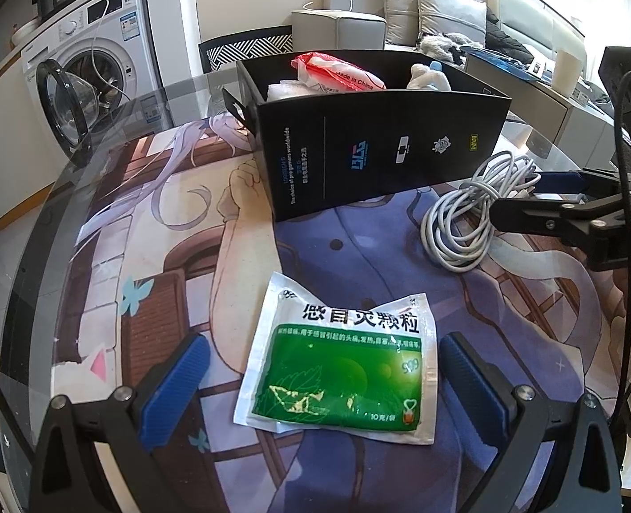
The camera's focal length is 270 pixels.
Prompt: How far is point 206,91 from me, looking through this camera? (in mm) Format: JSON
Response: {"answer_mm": 354}

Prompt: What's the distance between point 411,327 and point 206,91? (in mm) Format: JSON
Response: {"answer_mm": 438}

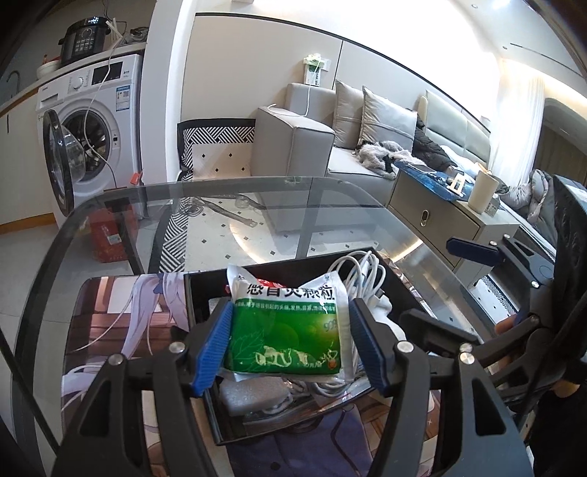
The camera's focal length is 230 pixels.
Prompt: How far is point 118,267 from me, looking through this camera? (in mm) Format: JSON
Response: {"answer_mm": 226}

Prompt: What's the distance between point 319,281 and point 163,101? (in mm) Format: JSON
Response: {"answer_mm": 1029}

